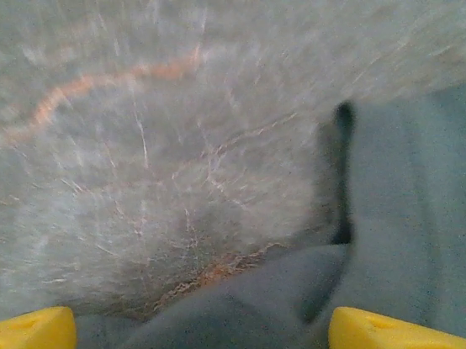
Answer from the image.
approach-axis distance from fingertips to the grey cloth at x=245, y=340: 1.0 cm
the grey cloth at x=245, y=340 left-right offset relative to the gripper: right by 1.5 cm
